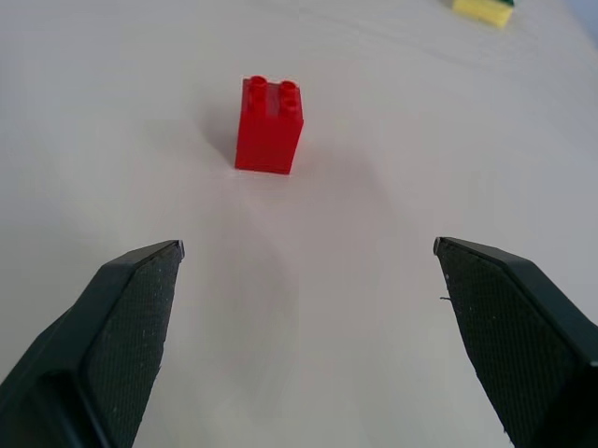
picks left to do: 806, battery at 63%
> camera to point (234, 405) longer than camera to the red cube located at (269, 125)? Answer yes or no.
No.
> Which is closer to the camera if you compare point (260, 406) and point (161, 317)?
Point (161, 317).
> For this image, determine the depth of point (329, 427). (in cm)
Around 12.2 cm.
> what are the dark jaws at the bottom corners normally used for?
gripping and picking things up
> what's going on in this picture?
a red toy brick stands on a pale surface in front of two dark gripper fingers, with a bit of something yellow and green at the top edge.
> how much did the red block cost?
can't tell from the photo
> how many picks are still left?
806 picks
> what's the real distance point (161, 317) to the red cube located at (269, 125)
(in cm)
Around 12.2 cm.
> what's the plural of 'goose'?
geese
